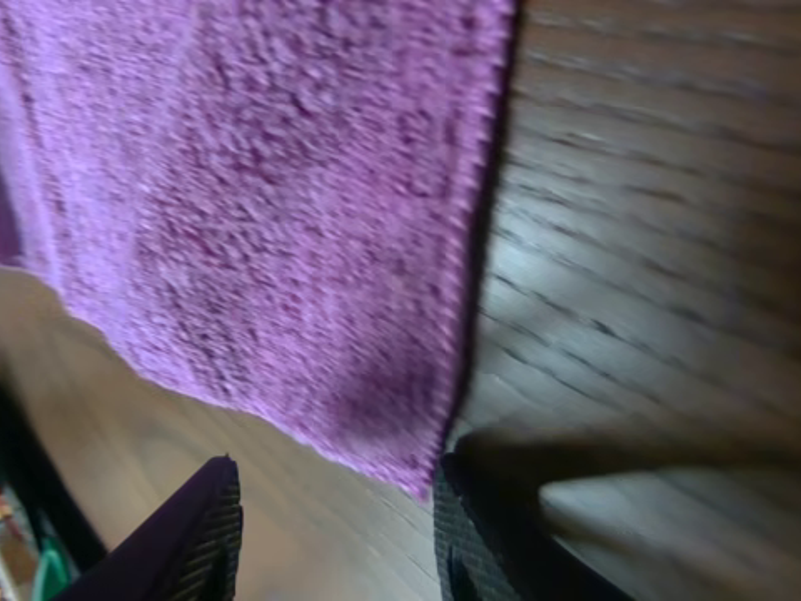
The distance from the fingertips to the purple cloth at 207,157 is 0.070m.
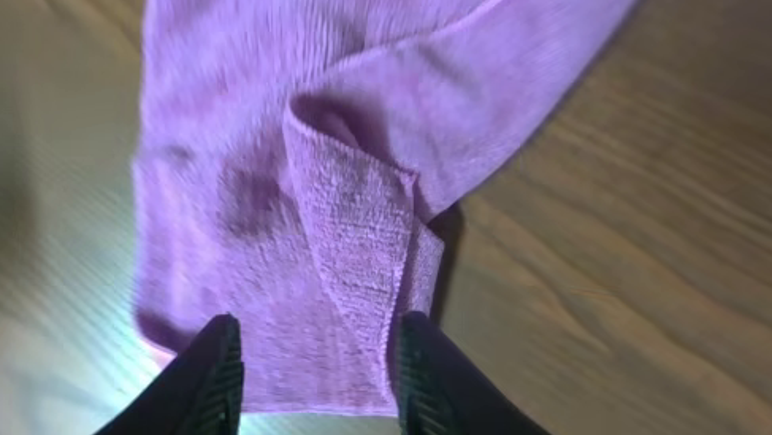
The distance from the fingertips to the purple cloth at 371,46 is 0.203m.
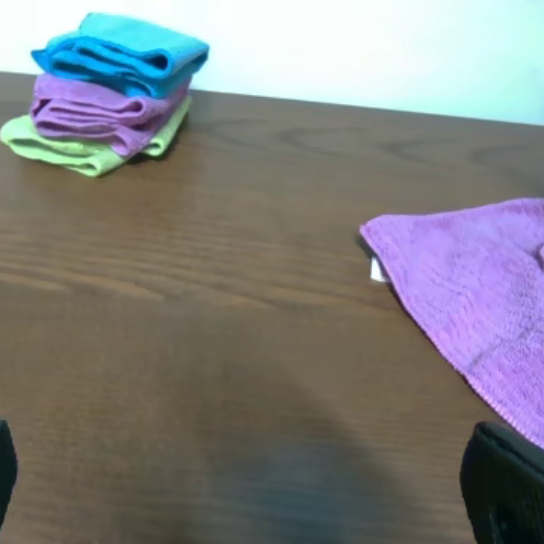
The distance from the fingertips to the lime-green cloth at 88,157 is 0.372m.
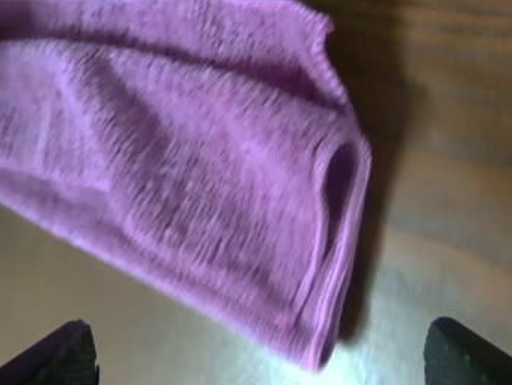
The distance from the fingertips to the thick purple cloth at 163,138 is 0.122m.
